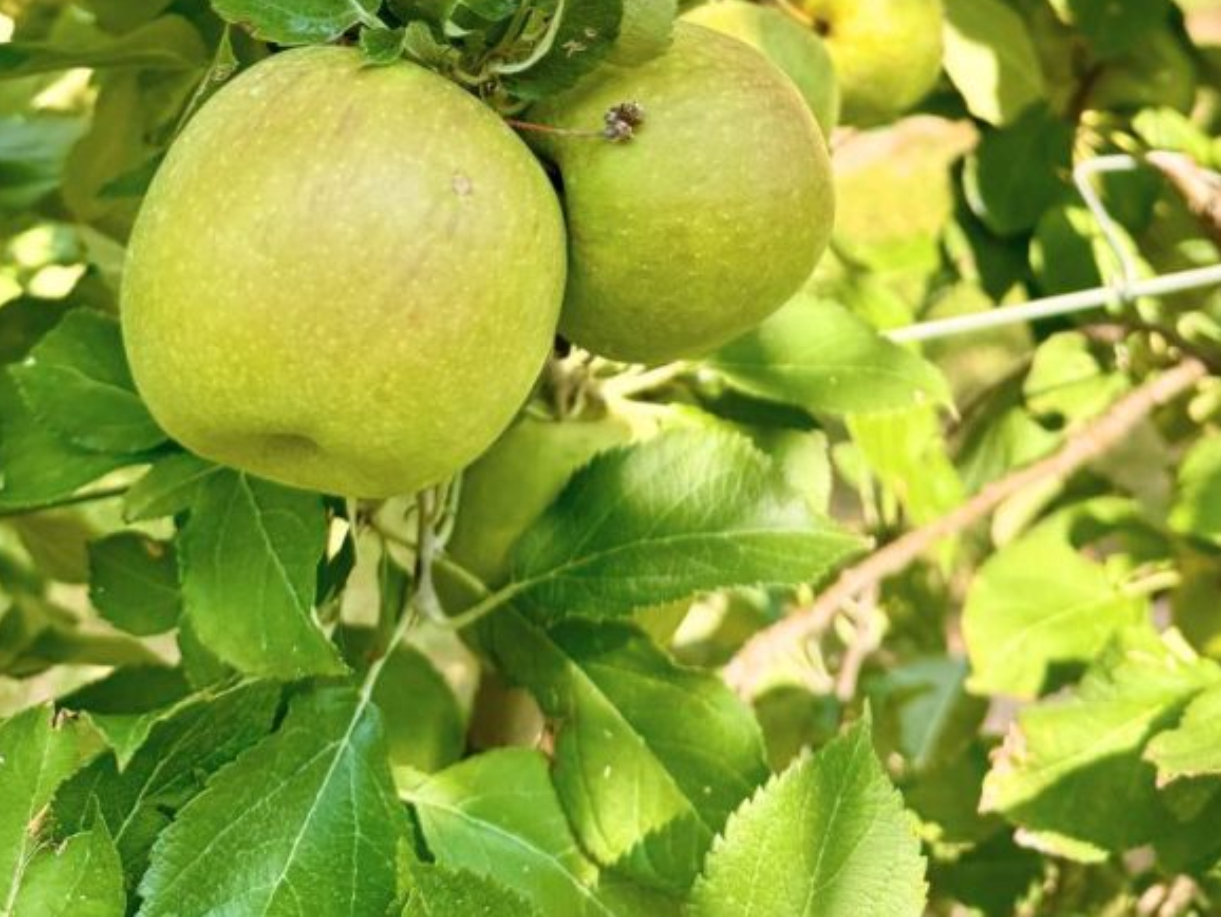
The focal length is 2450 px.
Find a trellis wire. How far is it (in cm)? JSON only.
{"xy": [1124, 269], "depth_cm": 70.8}
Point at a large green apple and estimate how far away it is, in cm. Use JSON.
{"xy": [343, 275], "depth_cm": 40.3}
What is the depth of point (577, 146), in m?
0.442
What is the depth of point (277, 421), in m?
0.412
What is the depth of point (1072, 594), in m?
0.695
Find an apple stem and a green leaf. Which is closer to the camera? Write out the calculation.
Apple stem: at (611, 127), depth ≈ 43.5 cm
Green leaf: at (672, 531), depth ≈ 50.4 cm
Compare the depths: 43.5 < 50.4
Answer: apple stem
